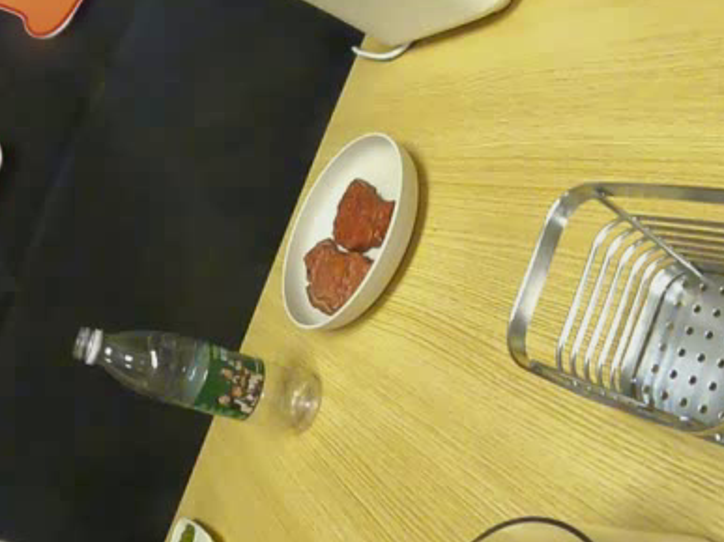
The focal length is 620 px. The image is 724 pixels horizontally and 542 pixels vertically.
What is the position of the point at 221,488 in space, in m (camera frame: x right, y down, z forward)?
(-0.170, 0.308, 0.695)

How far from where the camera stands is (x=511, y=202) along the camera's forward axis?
0.424m

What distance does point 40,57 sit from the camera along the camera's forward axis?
66.4 centimetres

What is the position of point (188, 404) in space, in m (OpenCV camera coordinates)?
(-0.152, 0.133, 0.504)

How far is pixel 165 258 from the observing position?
783 millimetres

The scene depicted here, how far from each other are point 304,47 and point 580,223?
1.994 feet

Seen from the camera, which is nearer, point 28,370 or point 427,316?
point 427,316

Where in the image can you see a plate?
(348,232)

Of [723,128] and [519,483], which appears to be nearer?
[723,128]

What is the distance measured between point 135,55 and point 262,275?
39.3 centimetres

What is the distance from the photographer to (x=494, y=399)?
1.205 feet

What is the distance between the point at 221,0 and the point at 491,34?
435mm

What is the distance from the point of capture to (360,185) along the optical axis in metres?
0.608

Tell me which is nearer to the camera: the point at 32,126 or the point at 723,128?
the point at 723,128

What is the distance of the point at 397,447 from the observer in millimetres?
433

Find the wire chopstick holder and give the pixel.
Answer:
[680,313]

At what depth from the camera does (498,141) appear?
1.496 feet

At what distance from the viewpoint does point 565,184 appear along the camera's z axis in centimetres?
37.8

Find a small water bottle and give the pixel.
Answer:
(189, 369)

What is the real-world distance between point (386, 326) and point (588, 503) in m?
0.265
